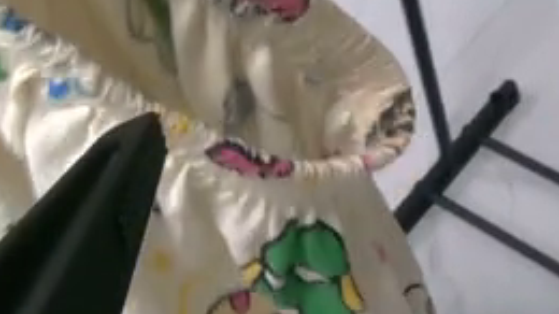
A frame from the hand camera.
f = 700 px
Prompt: What is the distance between the camera and the spot at x=527, y=263?
Response: 1072 mm

Prompt: Of the spot at x=553, y=97 and the spot at x=553, y=300, is the latter farther from the camera? True or false?
Response: False

Prompt: Give the 3D distance separating the spot at x=437, y=263 and the spot at x=557, y=16.
Response: 563 mm

Prompt: the spot at x=437, y=263 or the spot at x=557, y=16 nearer to camera
Response: The spot at x=437, y=263

Prompt: Find the depth of the spot at x=482, y=35.
Response: 1341 mm

Prompt: What's the depth of the spot at x=499, y=252 in this frame?
Response: 1097 mm

Prompt: Checking: how far is the spot at x=482, y=35 from the spot at x=499, y=252?
Response: 471 mm

